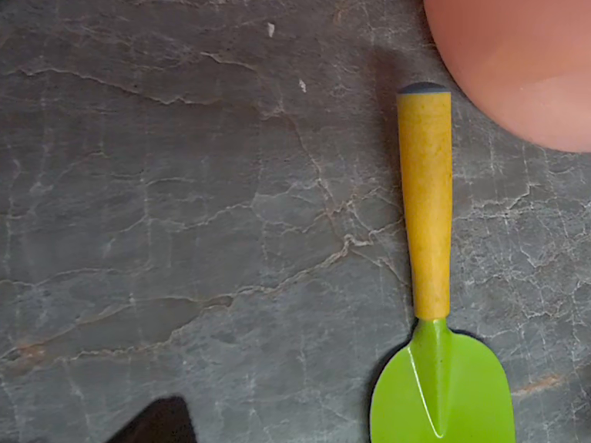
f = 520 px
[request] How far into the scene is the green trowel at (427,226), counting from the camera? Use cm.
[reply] The depth is 23.3 cm.
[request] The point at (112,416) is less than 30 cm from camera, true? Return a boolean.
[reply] true
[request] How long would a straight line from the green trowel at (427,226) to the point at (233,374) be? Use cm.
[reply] 9.9 cm
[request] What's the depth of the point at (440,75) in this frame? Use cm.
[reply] I'd say 26.2 cm.
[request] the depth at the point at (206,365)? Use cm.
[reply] It's about 24.5 cm away.
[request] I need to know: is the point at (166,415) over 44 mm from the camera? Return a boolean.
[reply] true
